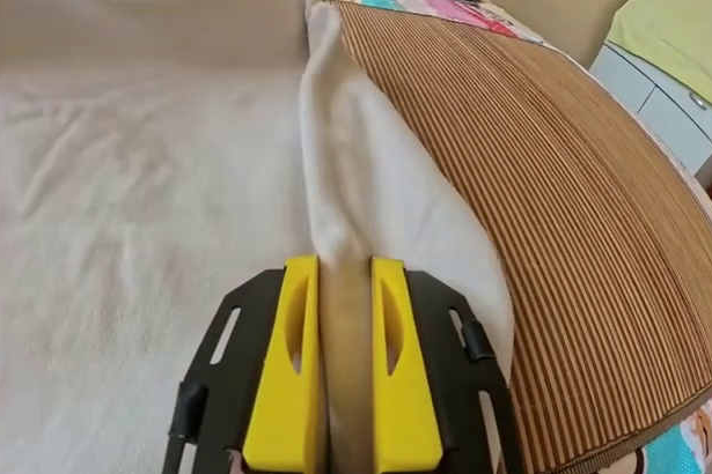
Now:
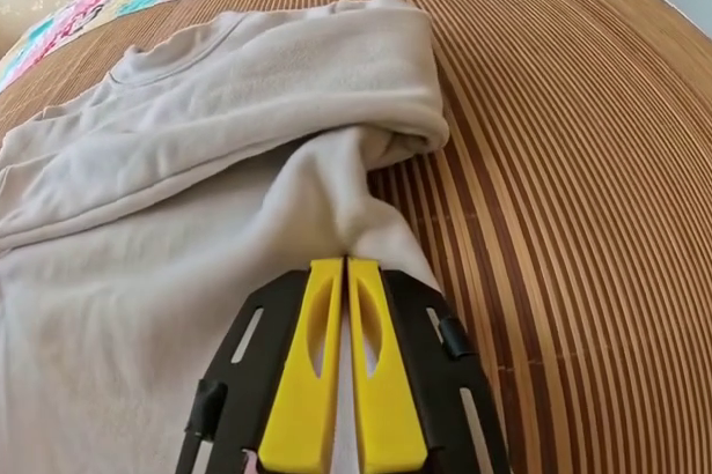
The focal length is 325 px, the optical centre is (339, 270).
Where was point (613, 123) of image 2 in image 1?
[477, 131]
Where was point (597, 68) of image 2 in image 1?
[479, 98]
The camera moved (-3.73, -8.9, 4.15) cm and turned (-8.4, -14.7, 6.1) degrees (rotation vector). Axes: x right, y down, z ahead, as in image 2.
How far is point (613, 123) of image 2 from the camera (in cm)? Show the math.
In image 1: (477, 131)
Lens distortion: too large to triangulate
Depth by eye ≈ 22.1 cm
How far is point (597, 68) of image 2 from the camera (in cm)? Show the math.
In image 1: (479, 98)
Lens distortion: too large to triangulate
Depth by eye ≈ 25.6 cm
